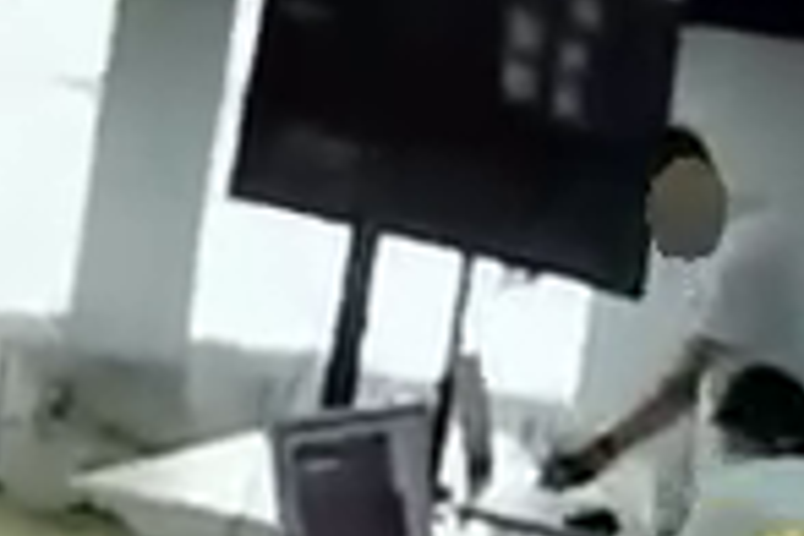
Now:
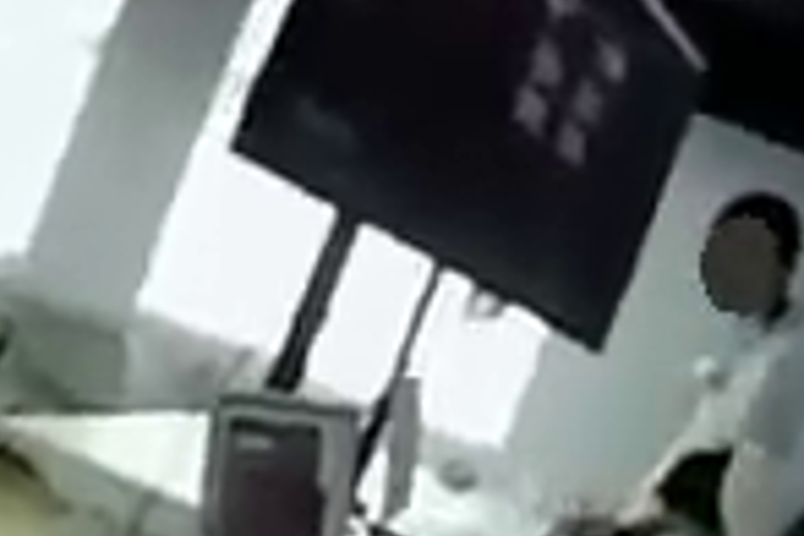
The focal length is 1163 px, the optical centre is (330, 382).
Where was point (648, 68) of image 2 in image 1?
[625, 8]
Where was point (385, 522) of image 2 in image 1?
[472, 502]
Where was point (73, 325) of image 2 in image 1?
[130, 368]
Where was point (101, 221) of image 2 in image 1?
[135, 260]
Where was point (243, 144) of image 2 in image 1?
[245, 175]
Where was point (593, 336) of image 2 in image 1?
[628, 283]
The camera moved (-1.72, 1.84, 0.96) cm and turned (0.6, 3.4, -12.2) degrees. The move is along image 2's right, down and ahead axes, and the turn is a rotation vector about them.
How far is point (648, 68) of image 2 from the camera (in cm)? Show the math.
In image 1: (625, 8)
Lens distortion: too large to triangulate
Estimated depth ≈ 109.2 cm
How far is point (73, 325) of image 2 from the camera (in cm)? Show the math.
In image 1: (130, 368)
Lens distortion: small
Corrected for the turn = (130, 368) rotated by (-0.6, -3.4, 12.2) degrees = (65, 330)
Disparity in x = 65 − 73 = -8 px, too small to triangulate
Estimated depth ≈ 486.4 cm
